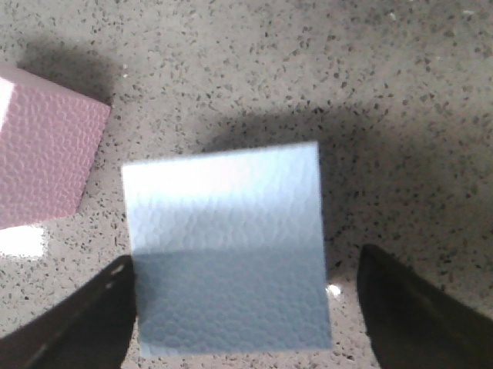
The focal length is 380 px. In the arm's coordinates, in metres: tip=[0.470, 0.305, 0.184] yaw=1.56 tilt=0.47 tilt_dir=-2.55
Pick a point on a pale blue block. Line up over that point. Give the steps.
Pale blue block: at (226, 237)
Spot straight below the gripper: (253, 279)
Error right in the image ≈ -0.006 m
Error up in the image ≈ 0.014 m
Image right, in the arm's axes = (cos(yaw), sin(yaw)) = (cos(1.56), sin(1.56)) = (0.011, 1.000)
Image up, in the arm's axes = (-sin(yaw), cos(yaw)) = (-1.000, 0.011)
Move = error right × image right + error up × image up = -0.006 × (0.011, 1.000) + 0.014 × (-1.000, 0.011) = (-0.014, -0.006) m
Target = tip + move = (0.470, 0.305) + (-0.014, -0.006) = (0.456, 0.299) m
Distance to move = √((-0.014)² + (-0.006)²) = 0.015 m
Lined up before moving (within 0.02 m)? 0.015 < 0.02, so yes
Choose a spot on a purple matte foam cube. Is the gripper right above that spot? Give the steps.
Purple matte foam cube: at (51, 124)
Spot straight below the gripper: (253, 279)
Error right in the image ≈ -0.089 m
Error up in the image ≈ 0.056 m
Image right, in the arm's axes = (cos(yaw), sin(yaw)) = (cos(1.56), sin(1.56)) = (0.011, 1.000)
Image up, in the arm's axes = (-sin(yaw), cos(yaw)) = (-1.000, 0.011)
Move = error right × image right + error up × image up = -0.089 × (0.011, 1.000) + 0.056 × (-1.000, 0.011) = (-0.057, -0.088) m
Target = tip + move = (0.470, 0.305) + (-0.057, -0.088) = (0.413, 0.217) m
Distance to move = √((-0.057)² + (-0.088)²) = 0.105 m
Lined up (within 0.02 m)? 0.105 ≥ 0.02, so no
